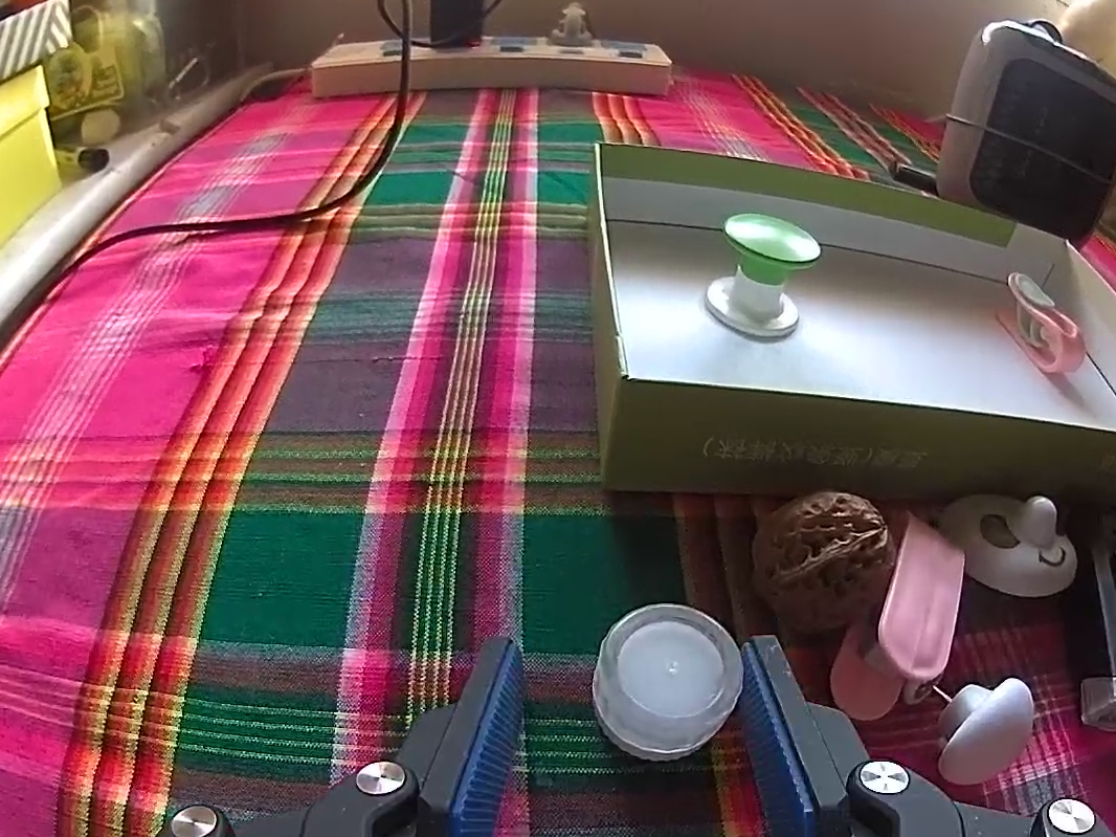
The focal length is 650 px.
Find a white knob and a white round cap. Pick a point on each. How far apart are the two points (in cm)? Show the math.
White knob: at (985, 726), depth ≈ 10.7 cm
White round cap: at (666, 674), depth ≈ 11.5 cm
Difference across the image ≈ 6.5 cm
Depth difference = 11.5 - 10.7 = 0.8 cm
Straight-line distance = √(difference across the image² + depth difference²) = √(6.5² + 0.8²) = 6.5 cm
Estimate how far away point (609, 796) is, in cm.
11.4
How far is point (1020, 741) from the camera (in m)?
0.110
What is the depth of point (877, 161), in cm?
37.8
